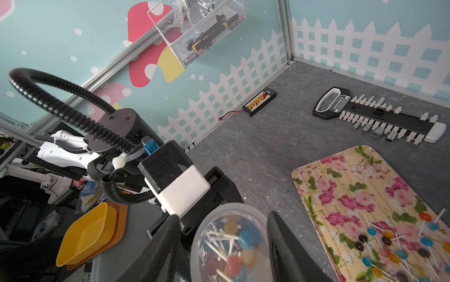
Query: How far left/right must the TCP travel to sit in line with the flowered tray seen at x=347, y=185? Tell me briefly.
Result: About 0.320 m to the right, I think.
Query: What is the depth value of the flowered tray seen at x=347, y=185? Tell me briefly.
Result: Somewhere near 0.402 m.
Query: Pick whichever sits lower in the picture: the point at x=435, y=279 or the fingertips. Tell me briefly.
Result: The point at x=435, y=279 is lower in the picture.
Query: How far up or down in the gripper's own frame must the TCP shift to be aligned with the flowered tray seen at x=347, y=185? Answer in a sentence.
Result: Move 0.196 m down.
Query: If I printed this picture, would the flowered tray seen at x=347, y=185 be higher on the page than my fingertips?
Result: Yes.
